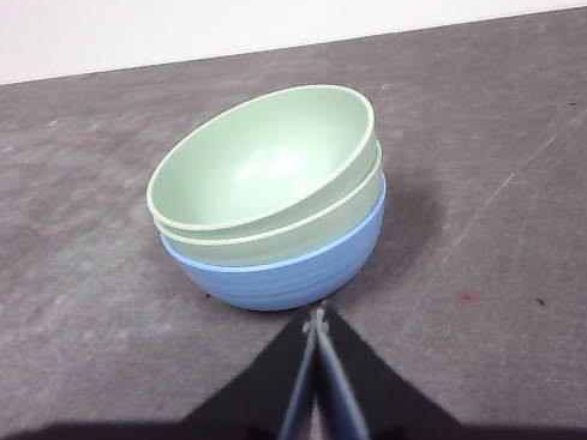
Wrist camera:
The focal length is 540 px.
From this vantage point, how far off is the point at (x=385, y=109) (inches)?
20.6
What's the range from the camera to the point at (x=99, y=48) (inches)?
32.9
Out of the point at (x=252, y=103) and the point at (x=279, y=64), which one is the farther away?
point at (x=279, y=64)
